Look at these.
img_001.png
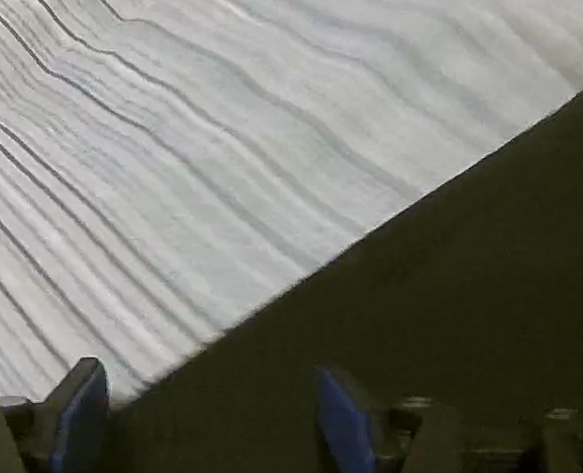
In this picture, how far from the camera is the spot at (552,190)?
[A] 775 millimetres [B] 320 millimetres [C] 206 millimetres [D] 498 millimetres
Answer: C
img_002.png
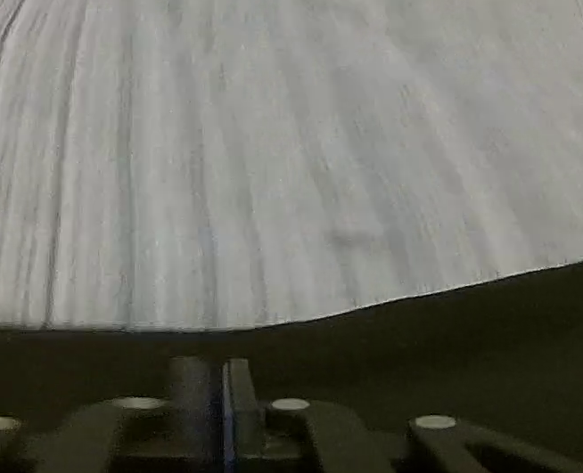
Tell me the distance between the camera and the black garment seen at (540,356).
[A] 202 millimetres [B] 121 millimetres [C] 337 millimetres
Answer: A
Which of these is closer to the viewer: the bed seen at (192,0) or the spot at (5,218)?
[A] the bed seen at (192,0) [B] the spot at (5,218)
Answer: B
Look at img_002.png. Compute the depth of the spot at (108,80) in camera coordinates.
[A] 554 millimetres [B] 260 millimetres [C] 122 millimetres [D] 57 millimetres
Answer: B
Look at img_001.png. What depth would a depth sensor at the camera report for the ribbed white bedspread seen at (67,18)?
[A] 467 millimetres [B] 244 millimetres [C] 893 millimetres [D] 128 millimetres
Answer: B
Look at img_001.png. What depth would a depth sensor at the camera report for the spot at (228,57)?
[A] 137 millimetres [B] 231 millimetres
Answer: B
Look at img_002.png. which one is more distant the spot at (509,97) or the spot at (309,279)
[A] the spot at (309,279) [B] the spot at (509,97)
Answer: B
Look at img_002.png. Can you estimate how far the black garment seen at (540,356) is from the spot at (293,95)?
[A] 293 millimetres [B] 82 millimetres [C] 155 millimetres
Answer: C
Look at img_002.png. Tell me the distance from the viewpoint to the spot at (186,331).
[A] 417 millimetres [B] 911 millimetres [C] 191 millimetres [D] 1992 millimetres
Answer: C
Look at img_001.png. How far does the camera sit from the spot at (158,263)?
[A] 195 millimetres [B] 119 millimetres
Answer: A
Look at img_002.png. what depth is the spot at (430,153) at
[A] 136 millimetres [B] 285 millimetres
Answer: B
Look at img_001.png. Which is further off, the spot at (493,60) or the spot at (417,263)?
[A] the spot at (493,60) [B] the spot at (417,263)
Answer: A
